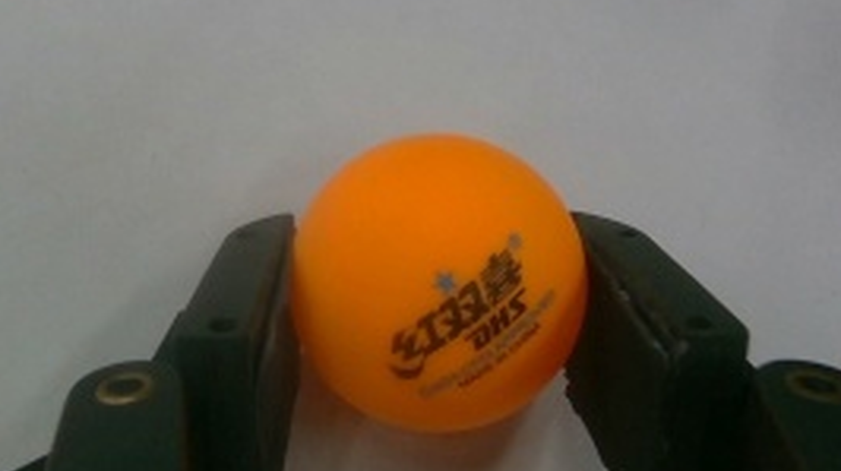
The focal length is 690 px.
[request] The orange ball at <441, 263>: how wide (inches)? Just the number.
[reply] 1.3
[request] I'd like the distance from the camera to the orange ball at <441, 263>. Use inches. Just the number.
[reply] 2.7
